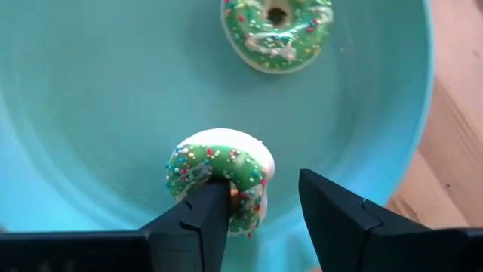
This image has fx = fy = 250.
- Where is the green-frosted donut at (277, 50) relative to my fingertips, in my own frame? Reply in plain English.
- 0.2 cm to the right, 5.4 cm up and 0.9 cm forward in the gripper frame.
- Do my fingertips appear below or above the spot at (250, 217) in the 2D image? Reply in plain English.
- The fingertips appear above the spot at (250, 217) in the 2D image.
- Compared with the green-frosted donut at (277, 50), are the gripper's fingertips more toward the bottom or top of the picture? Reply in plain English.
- The gripper's fingertips are closer to the bottom edge than the green-frosted donut at (277, 50).
